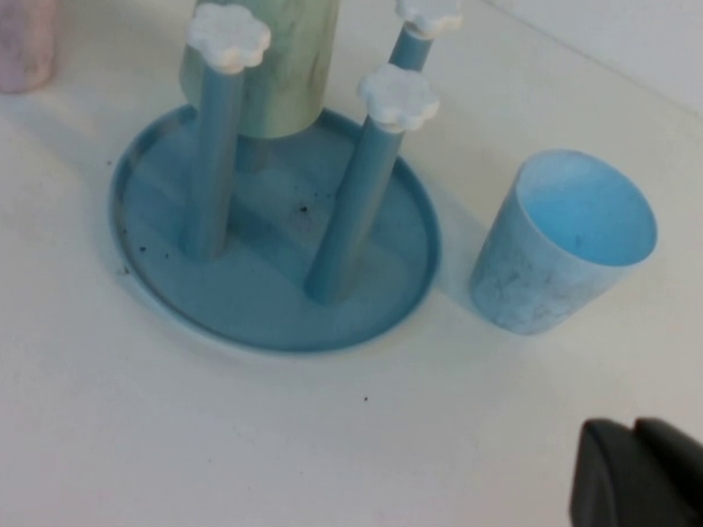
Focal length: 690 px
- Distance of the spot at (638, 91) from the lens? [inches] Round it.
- Roughly 23 inches.
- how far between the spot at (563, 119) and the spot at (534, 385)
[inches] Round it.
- Roughly 9 inches.
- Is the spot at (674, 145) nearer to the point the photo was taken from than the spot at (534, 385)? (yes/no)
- No.
